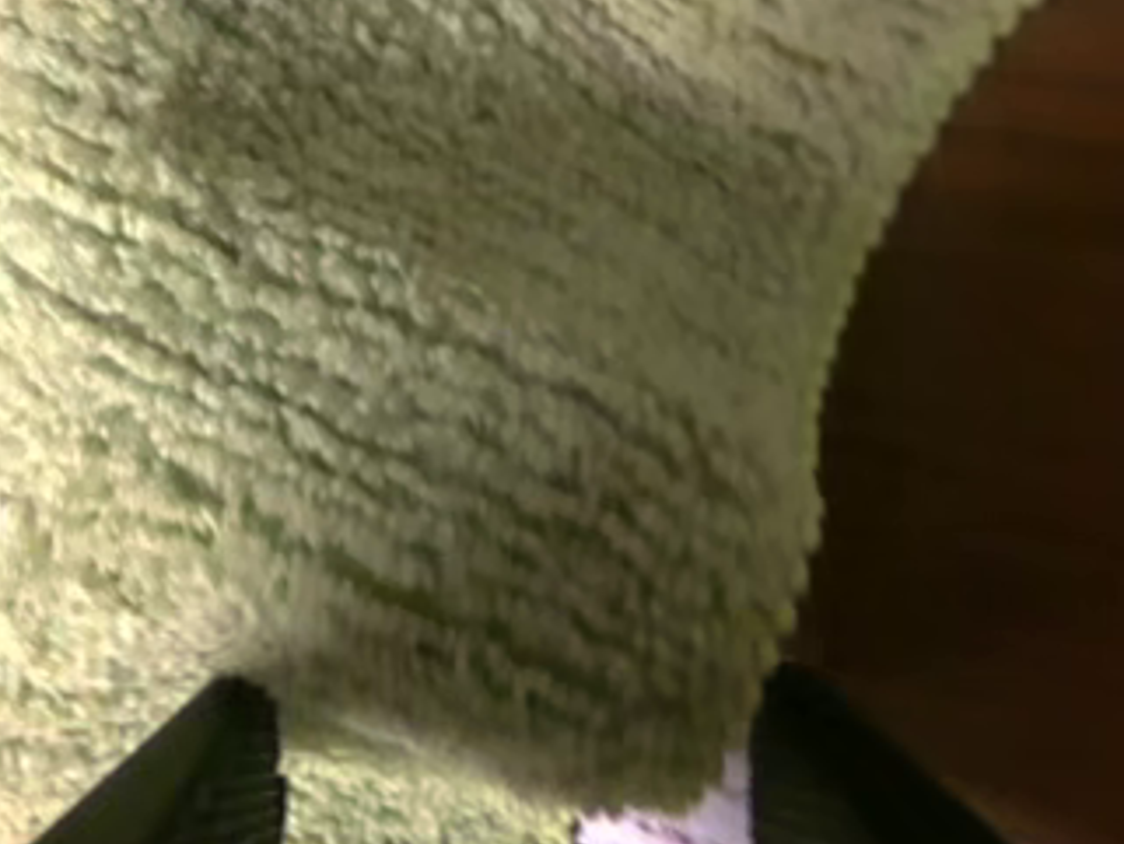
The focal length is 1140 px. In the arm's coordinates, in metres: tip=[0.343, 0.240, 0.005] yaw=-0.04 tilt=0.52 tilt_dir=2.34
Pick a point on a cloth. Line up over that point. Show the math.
Cloth: at (197, 131)
Going straight down, the gripper lands at: (498, 755)
Error right in the image: about -0.020 m
Error up in the image: about 0.051 m
Image right, in the arm's axes = (cos(yaw), sin(yaw)) = (cos(-0.04), sin(-0.04)) = (0.999, -0.040)
Image up, in the arm's axes = (-sin(yaw), cos(yaw)) = (0.040, 0.999)
Move = error right * image right + error up * image up = -0.020 * (0.999, -0.040) + 0.051 * (0.040, 0.999) = (-0.018, 0.052) m
New position = tip + move = (0.343, 0.240) + (-0.018, 0.052) = (0.325, 0.292) m
Length of the move = sqrt((-0.018)^2 + 0.052^2) = 0.055 m
Lined up before the move (within 0.02 m)? 0.055 >= 0.02, so no
